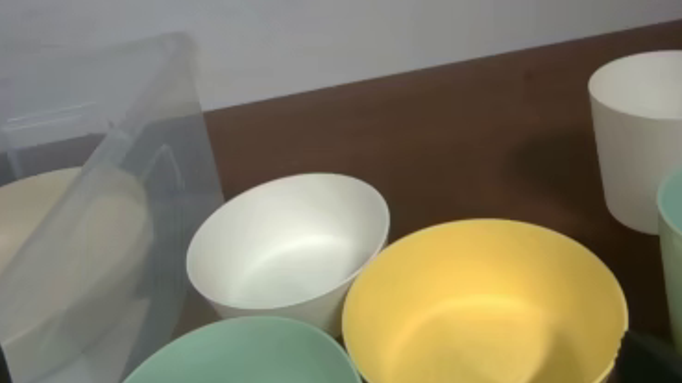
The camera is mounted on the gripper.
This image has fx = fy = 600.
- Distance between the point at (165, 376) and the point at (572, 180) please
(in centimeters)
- 28.7 cm.
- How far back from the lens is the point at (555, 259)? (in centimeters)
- 30.3 cm.
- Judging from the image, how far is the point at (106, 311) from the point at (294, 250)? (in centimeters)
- 13.6 cm.
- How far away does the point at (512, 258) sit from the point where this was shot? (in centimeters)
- 31.8 cm.
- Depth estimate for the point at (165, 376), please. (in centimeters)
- 28.6 cm.
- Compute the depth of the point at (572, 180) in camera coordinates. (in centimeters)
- 41.4 cm.
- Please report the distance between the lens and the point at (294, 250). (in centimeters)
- 40.2 cm.
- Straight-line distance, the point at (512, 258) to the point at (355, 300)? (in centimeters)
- 8.6 cm.
